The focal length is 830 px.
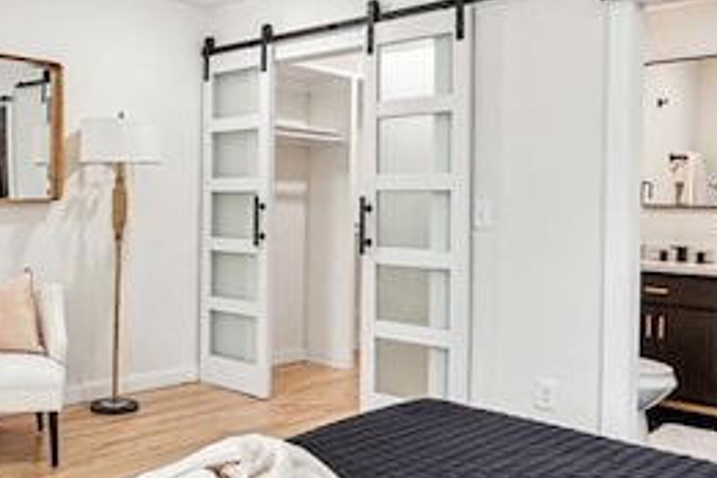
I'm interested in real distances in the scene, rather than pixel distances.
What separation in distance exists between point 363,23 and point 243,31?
3.20ft

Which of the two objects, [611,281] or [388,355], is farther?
[388,355]

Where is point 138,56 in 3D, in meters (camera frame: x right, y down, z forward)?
(-1.34, -1.11, 4.85)

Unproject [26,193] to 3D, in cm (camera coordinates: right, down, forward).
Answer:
(-181, -25, 429)

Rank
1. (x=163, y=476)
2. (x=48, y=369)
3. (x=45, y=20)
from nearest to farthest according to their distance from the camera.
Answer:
(x=163, y=476) < (x=48, y=369) < (x=45, y=20)

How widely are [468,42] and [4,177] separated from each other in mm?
2477

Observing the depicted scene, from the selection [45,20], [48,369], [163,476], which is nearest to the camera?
[163,476]

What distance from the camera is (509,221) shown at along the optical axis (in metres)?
3.99

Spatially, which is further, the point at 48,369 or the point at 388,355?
the point at 388,355

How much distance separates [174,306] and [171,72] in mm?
1474

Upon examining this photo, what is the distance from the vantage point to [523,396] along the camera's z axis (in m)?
3.98

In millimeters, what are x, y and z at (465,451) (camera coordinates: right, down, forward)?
(259, 539, 2226)

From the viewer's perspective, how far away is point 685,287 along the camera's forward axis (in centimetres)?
471

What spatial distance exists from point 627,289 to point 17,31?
3259 millimetres

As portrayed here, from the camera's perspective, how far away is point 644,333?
4.86 meters

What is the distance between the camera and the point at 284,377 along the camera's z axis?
18.5 ft

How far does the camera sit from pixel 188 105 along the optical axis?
17.0ft

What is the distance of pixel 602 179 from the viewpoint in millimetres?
3685

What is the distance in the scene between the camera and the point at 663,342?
15.7ft

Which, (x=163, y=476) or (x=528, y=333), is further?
(x=528, y=333)

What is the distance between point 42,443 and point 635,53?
317 centimetres

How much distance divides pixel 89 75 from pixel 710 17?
3.56 meters

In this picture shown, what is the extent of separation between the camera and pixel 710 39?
4.98 m
